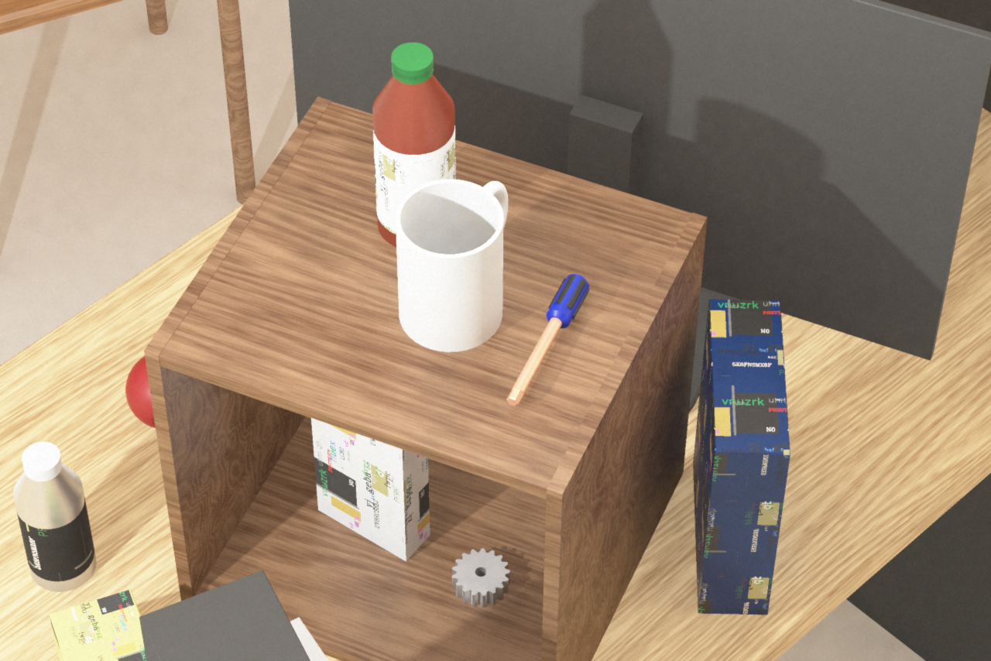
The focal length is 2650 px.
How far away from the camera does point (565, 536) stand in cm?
191.0

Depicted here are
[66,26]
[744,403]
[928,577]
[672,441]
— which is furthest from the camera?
[66,26]

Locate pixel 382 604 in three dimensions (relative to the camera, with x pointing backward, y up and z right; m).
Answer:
(-2.169, -0.224, -0.093)

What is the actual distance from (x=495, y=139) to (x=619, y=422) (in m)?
0.39

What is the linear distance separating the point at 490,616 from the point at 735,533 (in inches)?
8.59

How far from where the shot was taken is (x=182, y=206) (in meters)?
3.69

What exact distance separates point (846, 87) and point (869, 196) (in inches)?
4.46

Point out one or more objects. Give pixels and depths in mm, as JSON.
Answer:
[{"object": "bottle", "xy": [410, 133], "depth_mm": 1917}]

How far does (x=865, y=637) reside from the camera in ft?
10.57

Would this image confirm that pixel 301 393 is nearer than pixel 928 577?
Yes

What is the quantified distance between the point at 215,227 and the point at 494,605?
50.6 cm

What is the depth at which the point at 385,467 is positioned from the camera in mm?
2117

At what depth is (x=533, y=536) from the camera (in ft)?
7.26

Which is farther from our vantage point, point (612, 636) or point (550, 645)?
point (612, 636)

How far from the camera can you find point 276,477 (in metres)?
2.25

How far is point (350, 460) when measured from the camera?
7.036ft

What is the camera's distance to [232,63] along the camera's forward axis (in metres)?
3.49

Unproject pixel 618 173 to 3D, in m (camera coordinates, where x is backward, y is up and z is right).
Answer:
(-2.190, 0.130, 0.102)
